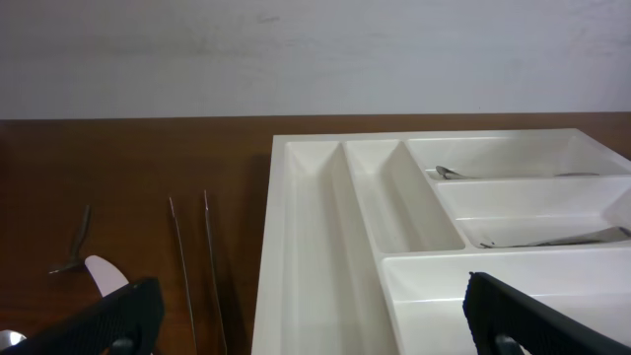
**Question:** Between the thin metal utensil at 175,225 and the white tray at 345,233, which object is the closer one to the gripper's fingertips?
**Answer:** the white tray

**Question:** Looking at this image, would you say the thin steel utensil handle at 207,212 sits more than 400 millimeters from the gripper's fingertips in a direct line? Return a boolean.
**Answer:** false

